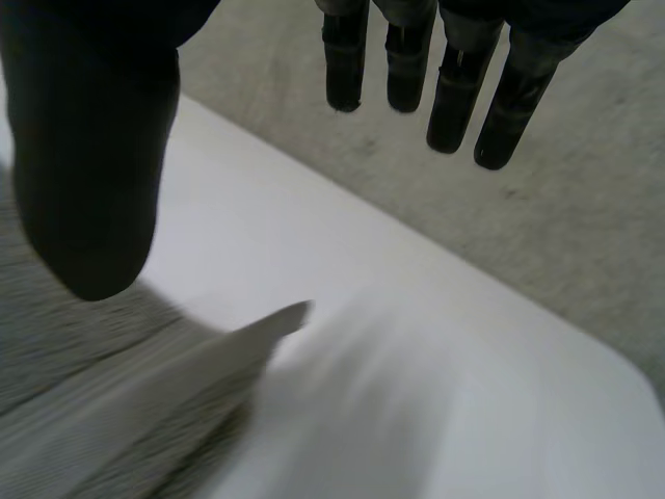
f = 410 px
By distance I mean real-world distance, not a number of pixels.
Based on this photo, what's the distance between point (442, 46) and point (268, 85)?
10.7 in
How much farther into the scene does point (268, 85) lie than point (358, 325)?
12.4 in
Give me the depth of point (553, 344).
17.4 in
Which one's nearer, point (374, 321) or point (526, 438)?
Point (526, 438)
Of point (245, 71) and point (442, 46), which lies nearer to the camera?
Point (442, 46)
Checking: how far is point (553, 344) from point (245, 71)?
22.9 in
